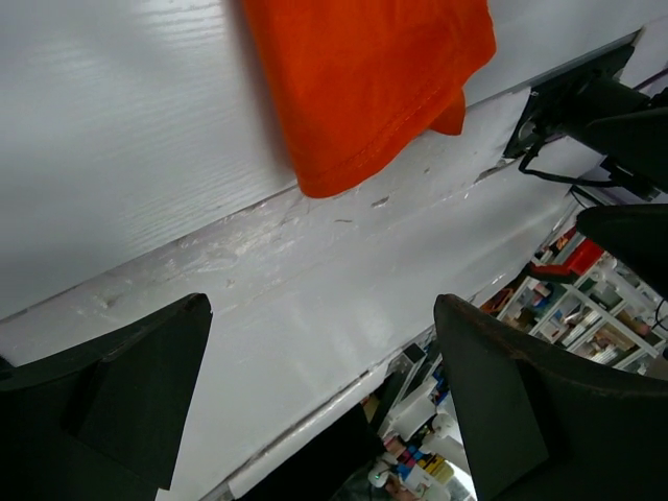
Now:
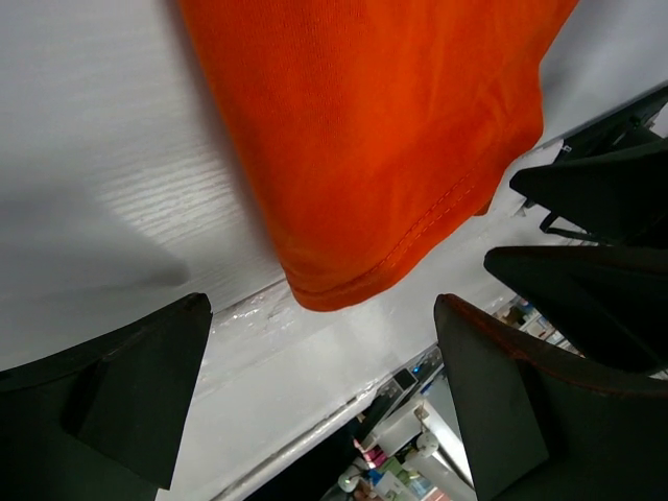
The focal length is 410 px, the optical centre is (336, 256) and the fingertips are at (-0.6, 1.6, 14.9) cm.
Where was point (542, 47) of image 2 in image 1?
out of view
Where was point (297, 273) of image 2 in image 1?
[302, 154]
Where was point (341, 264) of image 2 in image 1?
[337, 142]
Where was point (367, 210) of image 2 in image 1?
[354, 99]
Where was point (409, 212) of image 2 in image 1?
[388, 106]
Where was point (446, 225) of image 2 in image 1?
[419, 121]
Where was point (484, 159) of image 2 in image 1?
[446, 67]
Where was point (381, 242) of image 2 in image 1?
[367, 128]
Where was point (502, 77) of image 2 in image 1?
[454, 1]
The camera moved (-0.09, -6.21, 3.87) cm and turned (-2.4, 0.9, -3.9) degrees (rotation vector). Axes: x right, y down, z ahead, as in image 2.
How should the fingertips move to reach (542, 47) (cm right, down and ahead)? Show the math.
Same point in image 1: out of view, so can't triangulate
Depth ~ 16.6 cm
Right of the camera ~ 8.4 cm
Down from the camera ~ -8.6 cm
From the fingertips = (right, down, depth) - fingertips = (8.4, -8.6, 16.6) - (-0.6, 1.6, 14.9) = (9.0, -10.2, 1.7) cm
Between the fingers? no
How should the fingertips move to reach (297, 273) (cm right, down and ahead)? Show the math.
Same point in image 1: (302, 154)
Lens distortion: small
Without the rotation = (302, 154) rotated by (2.4, -0.9, 3.9) degrees = (303, 133)
Disparity in y = 133 - 273 = -140 px
Pixels from centre = 133 - 256 = -123 px
Depth = (focal length * move down - pixels from centre * move ahead) / disparity = (410 * (-6.21) - (-123) * 3.87) / (-140) = (-2546.1 - (-476.01)) / (-140) = -2070.09 / (-140) = 14.8 cm
Right of the camera = (x - centre x) * depth / focal length = (297 - 336) * 14.8 / 410 = -1.4 cm
Down from the camera = (y - centre y) * depth / focal length = (273 - 256) * 14.8 / 410 = 0.6 cm
From the fingertips = (right, down, depth) - fingertips = (-1.4, 0.6, 14.8) - (-0.6, 1.6, 14.9) = (-0.8, -1.0, -0.1) cm
Between the fingers? maybe
